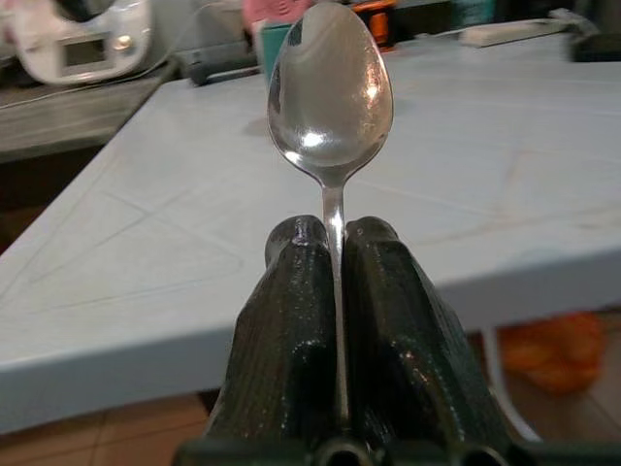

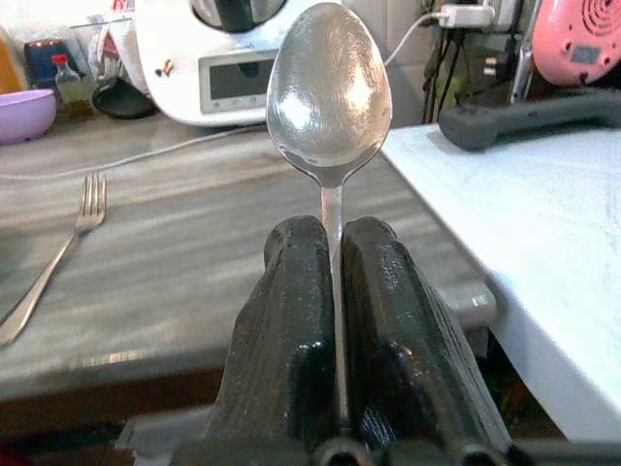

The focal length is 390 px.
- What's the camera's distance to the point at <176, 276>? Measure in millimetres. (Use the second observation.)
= 255
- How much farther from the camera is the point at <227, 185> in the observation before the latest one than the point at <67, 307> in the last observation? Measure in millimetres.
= 71
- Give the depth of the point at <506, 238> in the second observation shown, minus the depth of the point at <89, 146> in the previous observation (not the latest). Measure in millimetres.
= -269
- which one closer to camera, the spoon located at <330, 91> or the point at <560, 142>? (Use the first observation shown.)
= spoon located at <330, 91>
